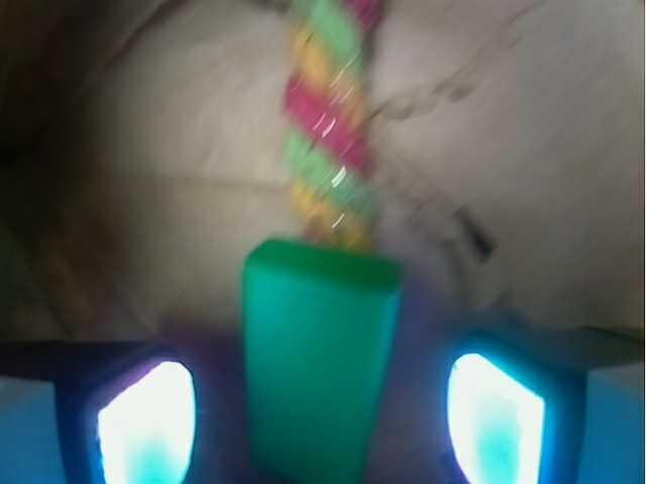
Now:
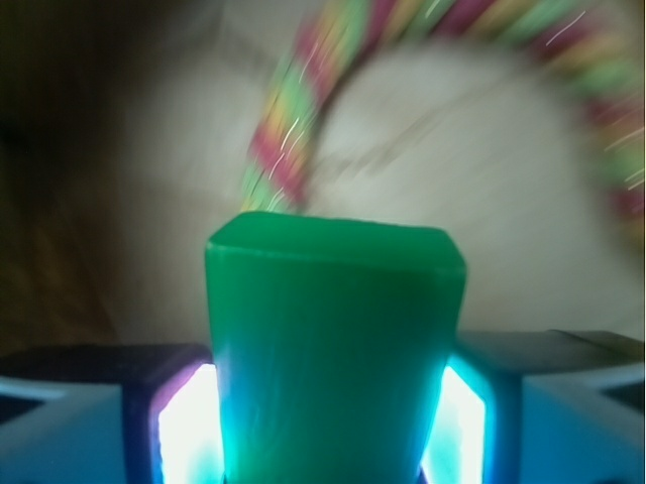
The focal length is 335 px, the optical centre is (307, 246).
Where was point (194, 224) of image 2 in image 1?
[231, 220]
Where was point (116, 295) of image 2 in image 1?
[161, 315]
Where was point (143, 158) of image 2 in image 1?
[153, 151]
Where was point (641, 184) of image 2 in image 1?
out of view
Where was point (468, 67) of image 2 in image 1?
out of view
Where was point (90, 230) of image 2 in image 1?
[113, 247]
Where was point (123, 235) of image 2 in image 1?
[152, 246]
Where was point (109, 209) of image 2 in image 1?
[128, 219]
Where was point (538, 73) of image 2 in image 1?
out of view
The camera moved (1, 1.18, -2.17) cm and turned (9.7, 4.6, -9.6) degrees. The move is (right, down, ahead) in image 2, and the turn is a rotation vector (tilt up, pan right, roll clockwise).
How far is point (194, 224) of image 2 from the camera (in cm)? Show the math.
Match in image 1: (231, 220)
Lens distortion: small
Corrected for the turn = (231, 220) rotated by (-9.7, -4.6, 9.6) degrees = (203, 262)
Parallax in y = 262 - 224 = 38 px
Pixels from centre = 262 - 246 = 16 px
Depth = (focal length · move down - pixels from centre · move ahead) / parallax = (335 · 1.18 - 16 · (-2.17)) / 38 = (395.3 - (-34.72)) / 38 = 430.02 / 38 = 11.3 cm
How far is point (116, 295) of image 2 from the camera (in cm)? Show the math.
Match in image 1: (161, 315)
Lens distortion: small
Corrected for the turn = (161, 315) rotated by (-9.7, -4.6, 9.6) degrees = (105, 350)
Parallax in y = 350 - 295 = 55 px
Pixels from centre = 350 - 246 = 104 px
Depth = (focal length · move down - pixels from centre · move ahead) / parallax = (335 · 1.18 - 104 · (-2.17)) / 55 = (395.3 - (-225.68)) / 55 = 620.98 / 55 = 11.3 cm
